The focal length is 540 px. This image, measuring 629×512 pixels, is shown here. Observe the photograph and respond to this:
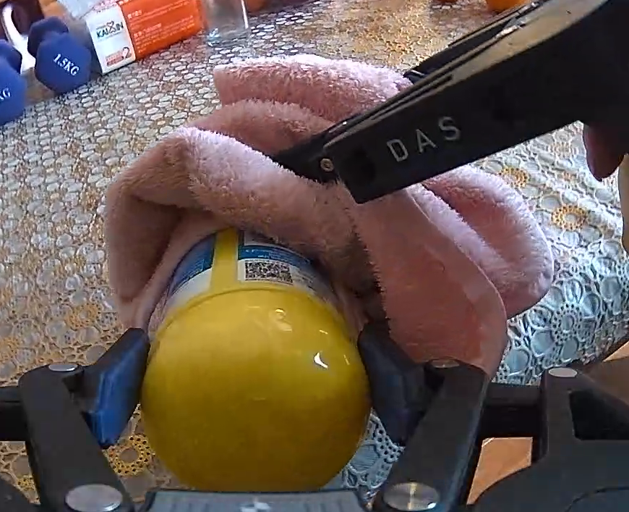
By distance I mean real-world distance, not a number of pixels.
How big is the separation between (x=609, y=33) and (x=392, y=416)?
9.1cm

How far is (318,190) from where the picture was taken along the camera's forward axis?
173mm

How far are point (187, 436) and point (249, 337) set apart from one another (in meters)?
0.027

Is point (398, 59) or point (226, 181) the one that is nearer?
point (226, 181)

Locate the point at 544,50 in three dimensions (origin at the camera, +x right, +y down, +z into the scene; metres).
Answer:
(0.049, -0.041, 0.099)

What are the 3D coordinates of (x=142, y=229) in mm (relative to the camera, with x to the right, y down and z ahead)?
(-61, -9, 188)

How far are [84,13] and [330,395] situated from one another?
1.776 feet

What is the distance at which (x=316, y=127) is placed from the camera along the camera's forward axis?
18.8 centimetres

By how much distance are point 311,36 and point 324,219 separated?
0.400 metres

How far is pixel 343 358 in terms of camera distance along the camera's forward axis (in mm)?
121

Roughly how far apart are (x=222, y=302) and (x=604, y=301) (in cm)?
19.4

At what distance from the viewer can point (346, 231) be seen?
6.69 inches

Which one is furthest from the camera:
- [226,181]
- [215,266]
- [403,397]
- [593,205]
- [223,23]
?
[223,23]

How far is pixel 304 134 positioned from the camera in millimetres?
189

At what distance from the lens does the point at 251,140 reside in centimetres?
19.4

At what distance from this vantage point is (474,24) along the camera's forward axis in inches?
18.99

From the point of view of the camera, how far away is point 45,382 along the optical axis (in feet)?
0.292

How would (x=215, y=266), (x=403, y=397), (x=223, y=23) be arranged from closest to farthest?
(x=403, y=397) < (x=215, y=266) < (x=223, y=23)

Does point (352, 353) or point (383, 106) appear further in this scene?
point (383, 106)

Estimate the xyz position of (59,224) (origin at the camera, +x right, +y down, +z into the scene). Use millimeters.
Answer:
(-166, -19, 327)

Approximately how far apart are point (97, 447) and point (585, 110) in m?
0.111

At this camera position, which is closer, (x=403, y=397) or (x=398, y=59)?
(x=403, y=397)

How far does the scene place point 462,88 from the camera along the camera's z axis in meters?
0.113
